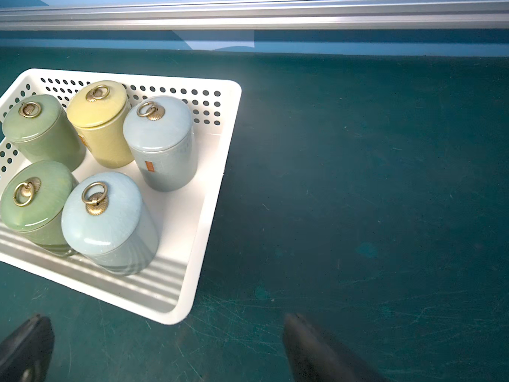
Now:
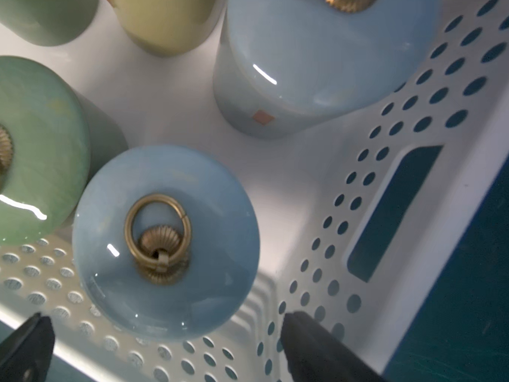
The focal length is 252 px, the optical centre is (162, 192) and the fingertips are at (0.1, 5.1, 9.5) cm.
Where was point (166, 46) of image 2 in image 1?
[115, 161]
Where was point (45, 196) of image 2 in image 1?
[51, 200]
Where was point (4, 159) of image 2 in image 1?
[36, 187]
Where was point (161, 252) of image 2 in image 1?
[95, 200]
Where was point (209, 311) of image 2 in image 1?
[118, 224]
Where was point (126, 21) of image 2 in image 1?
[94, 153]
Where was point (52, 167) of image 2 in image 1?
[55, 188]
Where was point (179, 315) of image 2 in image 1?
[105, 227]
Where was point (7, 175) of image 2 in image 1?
[36, 193]
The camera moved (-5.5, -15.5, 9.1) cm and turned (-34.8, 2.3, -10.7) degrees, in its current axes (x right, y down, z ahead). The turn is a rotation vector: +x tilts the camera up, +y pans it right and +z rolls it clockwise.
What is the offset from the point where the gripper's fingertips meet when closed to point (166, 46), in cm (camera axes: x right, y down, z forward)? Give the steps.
Same point in image 1: (115, 161)
Lens distortion: small
With the camera's turn undone = (115, 161) rotated by (34.8, -2.3, 10.7) degrees = (113, -48)
Parallax in y = -48 - 46 = -94 px
Pixels from centre = -48 - 192 = -240 px
Depth = (focal length × move down - pixels from centre × move ahead) / parallax = (252 × (-15.5) - (-240) × 9.1) / (-94) = (-3906 - (-2184)) / (-94) = -1722 / (-94) = 18.3 cm
Right of the camera ≈ 0.3 cm
Down from the camera ≈ -9.8 cm
From the fingertips = (right, down, depth) - fingertips = (0.3, -9.8, 18.3) - (0.1, 5.1, 9.5) = (0.2, -14.9, 8.8) cm
Would closing now pinch that exact spot? no
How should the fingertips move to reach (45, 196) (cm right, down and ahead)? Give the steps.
Same point in image 1: (51, 200)
Lens distortion: small
With the camera's turn undone = (51, 200) rotated by (34.8, -2.3, 10.7) degrees = (29, -3)
Parallax in y = -3 - 196 = -199 px
Pixels from centre = -3 - 192 = -195 px
Depth = (focal length × move down - pixels from centre × move ahead) / parallax = (252 × (-15.5) - (-195) × 9.1) / (-199) = (-3906 - (-1774.5)) / (-199) = -2131.5 / (-199) = 10.7 cm
Right of the camera = (x - centre x) × depth / focal length = (45 - 162) × 10.7 / 252 = -5.0 cm
Down from the camera = (y - centre y) × depth / focal length = (196 - 192) × 10.7 / 252 = 0.2 cm
From the fingertips = (right, down, depth) - fingertips = (-5.0, 0.2, 10.7) - (0.1, 5.1, 9.5) = (-5.1, -4.9, 1.2) cm
Would closing now pinch that exact spot? no
